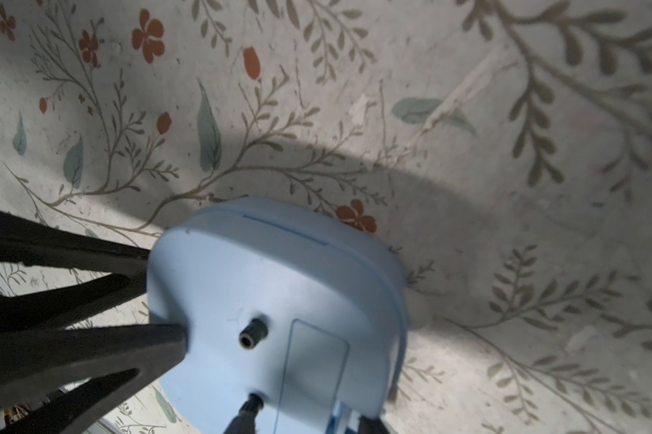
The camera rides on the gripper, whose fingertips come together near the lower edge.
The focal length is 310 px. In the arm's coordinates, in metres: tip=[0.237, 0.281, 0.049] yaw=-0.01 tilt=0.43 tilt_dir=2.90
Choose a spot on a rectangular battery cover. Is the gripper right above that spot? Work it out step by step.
Rectangular battery cover: at (310, 391)
Where the gripper would land: (313, 426)
Gap right in the picture: about -0.001 m
Gap up in the picture: about 0.013 m
Picture right, in the arm's axes = (cos(yaw), sin(yaw)) = (cos(-0.01), sin(-0.01)) = (1.000, -0.010)
Picture up, in the arm's axes = (-sin(yaw), cos(yaw)) = (0.010, 1.000)
Move = gap right * picture right + gap up * picture up = -0.001 * (1.000, -0.010) + 0.013 * (0.010, 1.000) = (-0.001, 0.013) m
Target = tip + move = (0.237, 0.281) + (-0.001, 0.013) = (0.236, 0.294) m
Length of the move = sqrt((-0.001)^2 + 0.013^2) = 0.013 m
Lined up (within 0.02 m)? 0.013 < 0.02, so yes
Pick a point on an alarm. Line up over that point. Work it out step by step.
Alarm: at (276, 282)
Where the gripper would land: (313, 426)
Gap right in the picture: about -0.011 m
Gap up in the picture: about 0.045 m
Picture right, in the arm's axes = (cos(yaw), sin(yaw)) = (cos(-0.01), sin(-0.01)) = (1.000, -0.010)
Picture up, in the arm's axes = (-sin(yaw), cos(yaw)) = (0.010, 1.000)
Move = gap right * picture right + gap up * picture up = -0.011 * (1.000, -0.010) + 0.045 * (0.010, 1.000) = (-0.011, 0.045) m
Target = tip + move = (0.237, 0.281) + (-0.011, 0.045) = (0.226, 0.326) m
Length of the move = sqrt((-0.011)^2 + 0.045^2) = 0.046 m
Lined up to begin with (within 0.02 m)? 0.046 >= 0.02, so no
